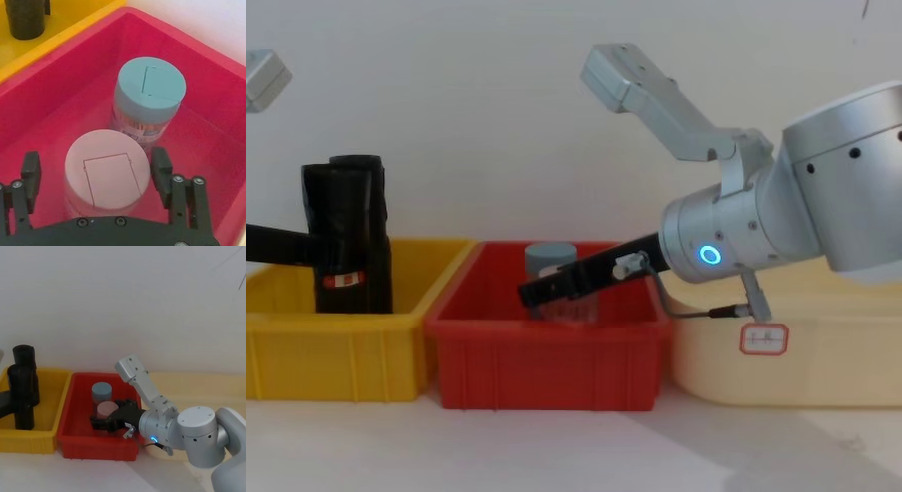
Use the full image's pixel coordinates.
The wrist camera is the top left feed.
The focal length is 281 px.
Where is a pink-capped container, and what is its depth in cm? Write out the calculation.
Location: (106, 184)
Endpoints: (69, 149), (145, 190)
Size in pixels = √((145 - 69)² + (190 - 149)²) = 86 px
Physical size ≈ 4.8 cm
Distance = focal length · physical size / size in pixels = 281 · 4.8 / 86 = 15.7 cm
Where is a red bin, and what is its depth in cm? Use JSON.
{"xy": [225, 85], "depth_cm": 24.0}
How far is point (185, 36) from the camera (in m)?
0.256
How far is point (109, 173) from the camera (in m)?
0.154
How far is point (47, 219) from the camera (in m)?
0.219
